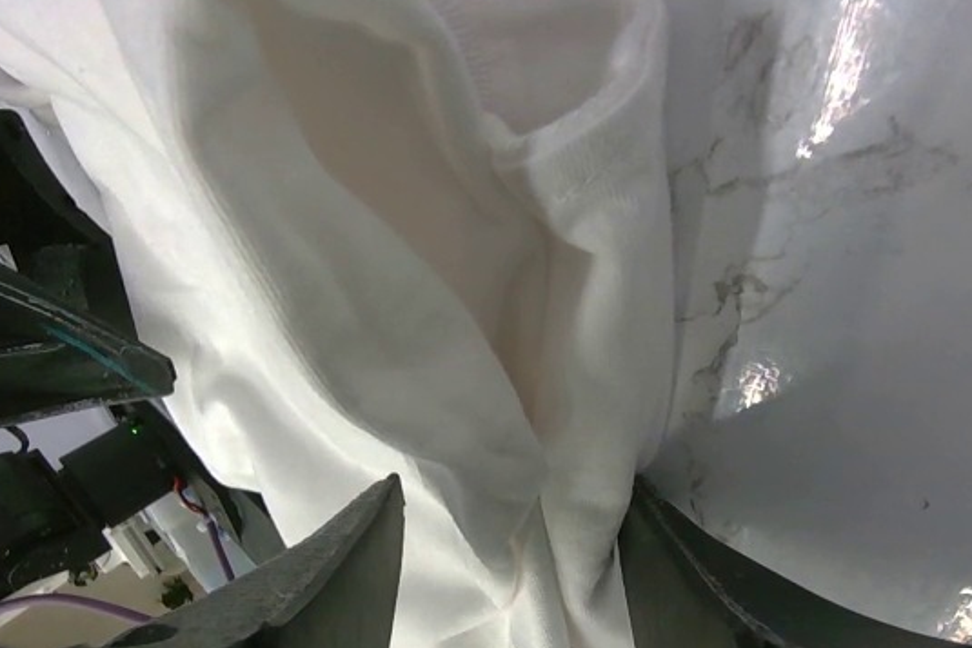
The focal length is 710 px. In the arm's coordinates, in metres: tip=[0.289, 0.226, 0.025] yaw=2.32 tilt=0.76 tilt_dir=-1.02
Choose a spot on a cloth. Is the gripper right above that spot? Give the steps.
Cloth: at (380, 175)
Spot straight below the gripper: (555, 460)
Error right in the picture ≈ -0.022 m
Error up in the picture ≈ 0.066 m
Picture right, in the arm's axes = (cos(yaw), sin(yaw)) = (cos(2.32), sin(2.32)) = (-0.681, 0.732)
Picture up, in the arm's axes = (-sin(yaw), cos(yaw)) = (-0.732, -0.681)
Move = error right × picture right + error up × picture up = -0.022 × (-0.681, 0.732) + 0.066 × (-0.732, -0.681) = (-0.033, -0.061) m
New position = tip + move = (0.289, 0.226) + (-0.033, -0.061) = (0.256, 0.165) m
Length of the move = √((-0.033)² + (-0.061)²) = 0.069 m
Lined up (within 0.02 m)? 0.069 ≥ 0.02, so no
